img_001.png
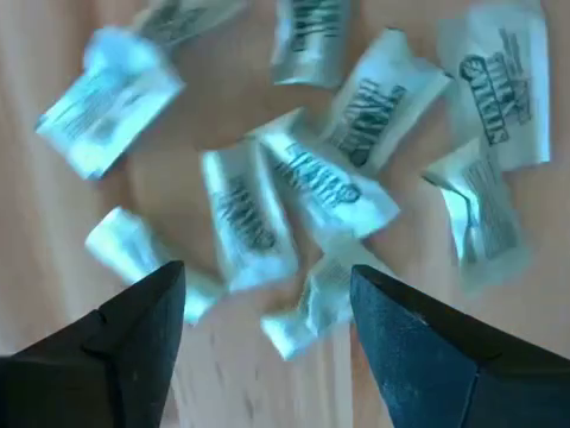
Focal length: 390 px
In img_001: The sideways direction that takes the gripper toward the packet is right.
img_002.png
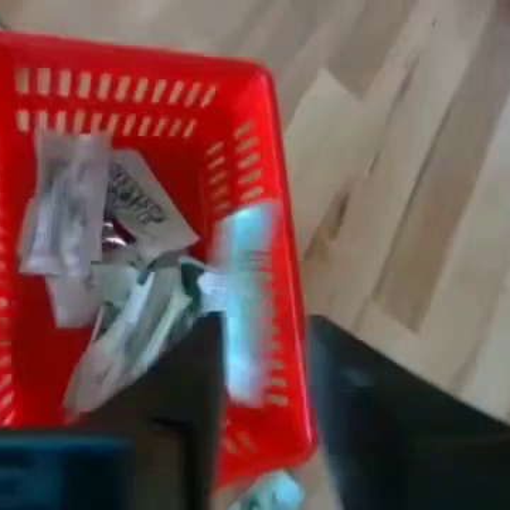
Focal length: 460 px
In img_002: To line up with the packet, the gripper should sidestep left.
